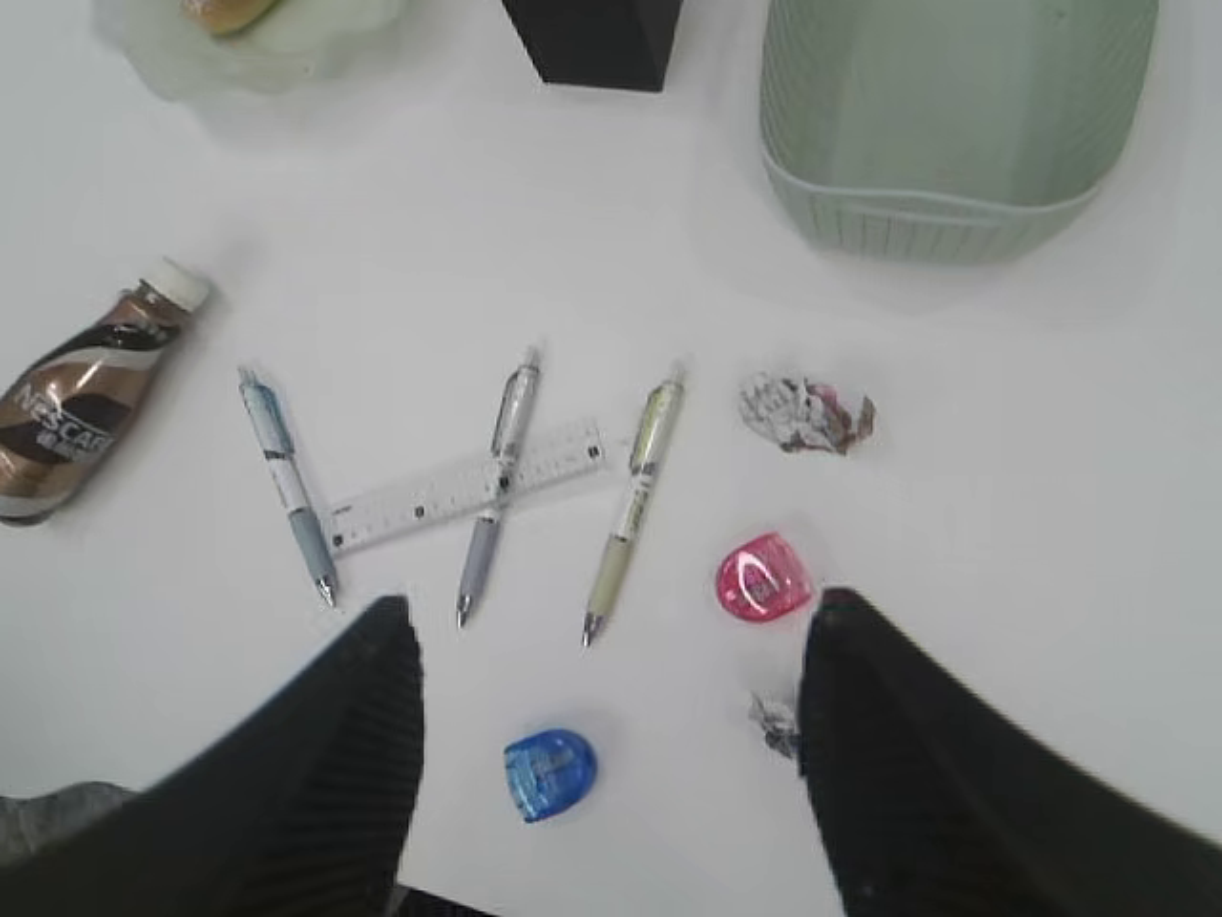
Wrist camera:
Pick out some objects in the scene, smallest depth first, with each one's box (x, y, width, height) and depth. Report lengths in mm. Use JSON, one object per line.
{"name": "crumpled candy wrapper", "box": [739, 373, 137, 82], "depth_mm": 458}
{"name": "pen", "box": [582, 367, 102, 281], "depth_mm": 468}
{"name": "light green plastic basket", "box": [762, 0, 397, 264], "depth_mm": 479}
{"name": "clear plastic ruler", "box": [323, 420, 284, 136], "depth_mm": 483}
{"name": "pen", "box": [456, 348, 84, 281], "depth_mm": 488}
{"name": "brown plastic bottle", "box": [0, 260, 210, 265], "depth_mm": 500}
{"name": "pen", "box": [239, 369, 99, 239], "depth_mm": 520}
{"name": "white scalloped bowl", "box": [94, 0, 315, 101], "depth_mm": 583}

